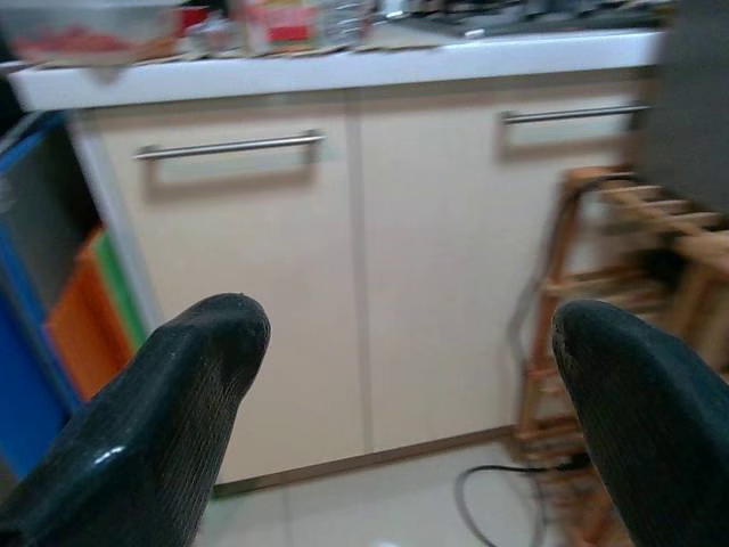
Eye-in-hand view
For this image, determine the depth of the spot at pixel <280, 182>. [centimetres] 58.2 centimetres
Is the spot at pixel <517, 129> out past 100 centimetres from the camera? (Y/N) N
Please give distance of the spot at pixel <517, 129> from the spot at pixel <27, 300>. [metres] 0.611 metres
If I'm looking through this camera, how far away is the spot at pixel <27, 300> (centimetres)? 49.4 centimetres
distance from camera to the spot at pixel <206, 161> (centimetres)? 54.6 centimetres
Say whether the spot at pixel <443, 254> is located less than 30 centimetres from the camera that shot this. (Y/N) N
